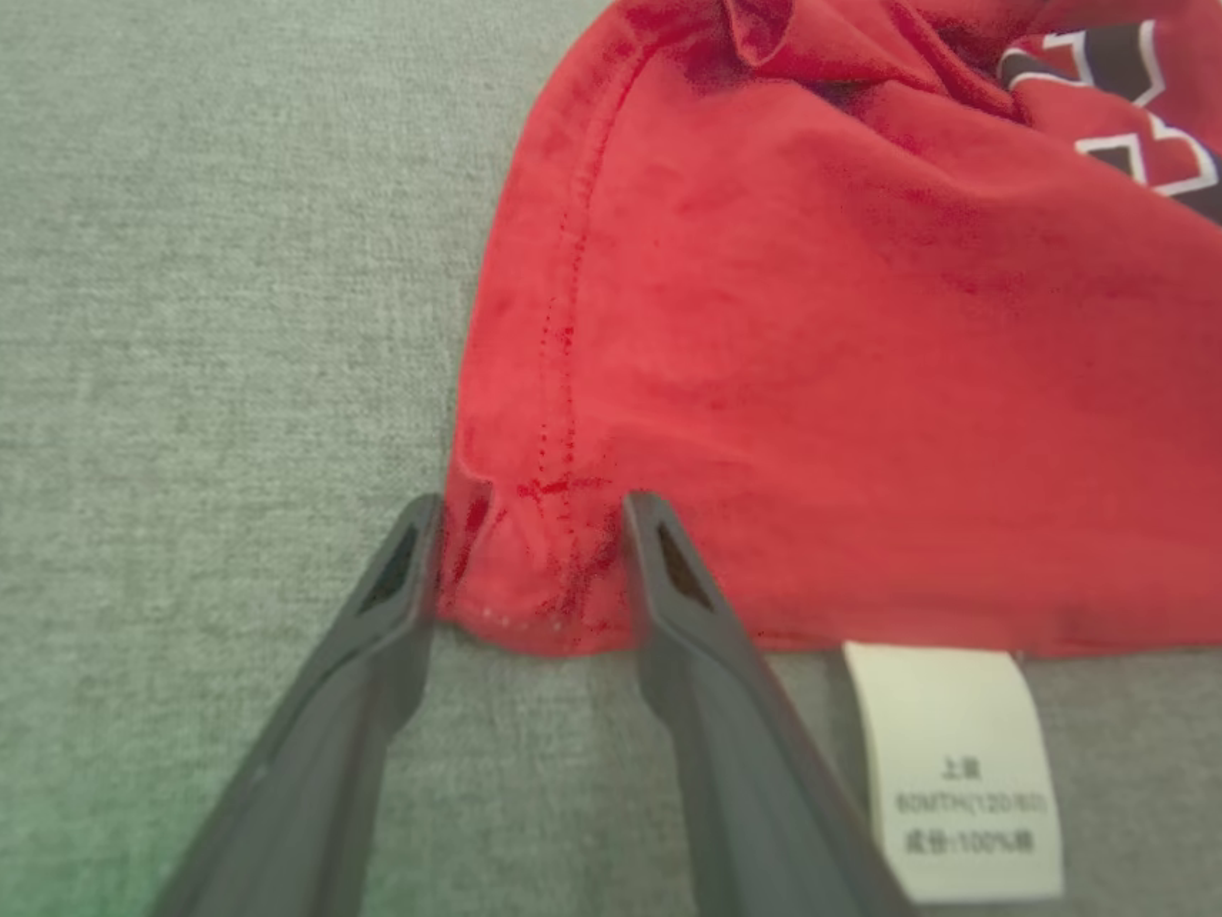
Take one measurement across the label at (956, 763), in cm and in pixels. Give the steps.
True size: about 3.6 cm
Opposite edges: (938, 649), (978, 902)
Size in pixels = sqrt((978 - 938)^2 + (902 - 649)^2) = 256 px
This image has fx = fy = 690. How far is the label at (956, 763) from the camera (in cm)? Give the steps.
Distance = focal length * true size / size in pixels = 690 * 3.6 / 256 = 9.7 cm
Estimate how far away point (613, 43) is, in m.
0.171
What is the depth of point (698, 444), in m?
0.119
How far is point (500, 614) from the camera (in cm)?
9.6
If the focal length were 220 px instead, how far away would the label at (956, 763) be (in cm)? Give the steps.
Distance = focal length * true size / size in pixels = 220 * 3.6 / 256 = 3.1 cm
